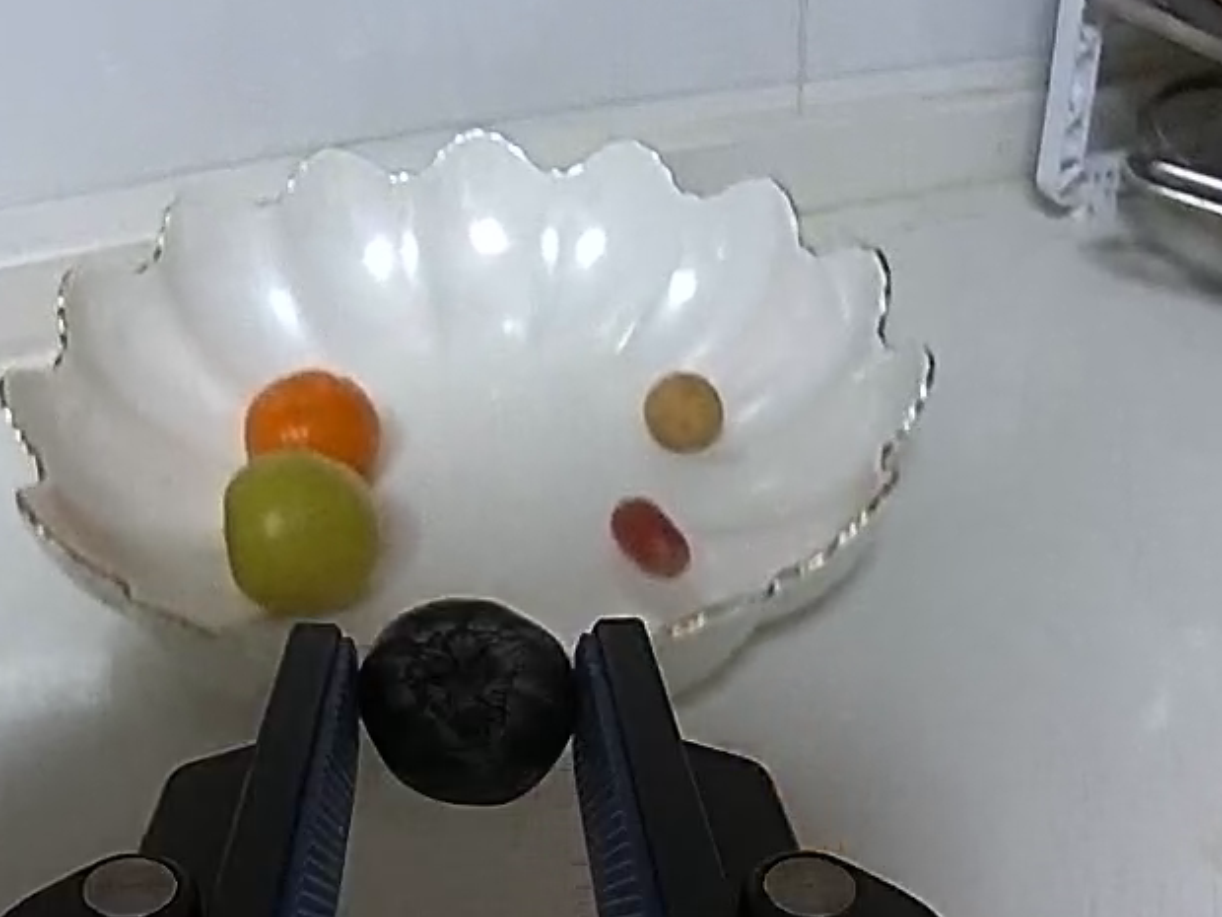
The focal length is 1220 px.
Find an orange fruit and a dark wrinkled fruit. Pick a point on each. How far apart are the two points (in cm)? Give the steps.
Orange fruit: at (314, 415), depth ≈ 39.1 cm
Dark wrinkled fruit: at (462, 701), depth ≈ 11.6 cm
Difference across the image ≈ 4.9 cm
Depth difference = 39.1 − 11.6 = 27.5 cm
Total distance = √(difference across the image² + depth difference²) = √(4.9² + 27.5²) = 27.9 cm
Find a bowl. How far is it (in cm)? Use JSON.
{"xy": [133, 332], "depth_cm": 42.5}
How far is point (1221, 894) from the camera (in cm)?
24.6
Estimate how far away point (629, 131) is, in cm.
54.5
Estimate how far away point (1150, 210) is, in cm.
55.3
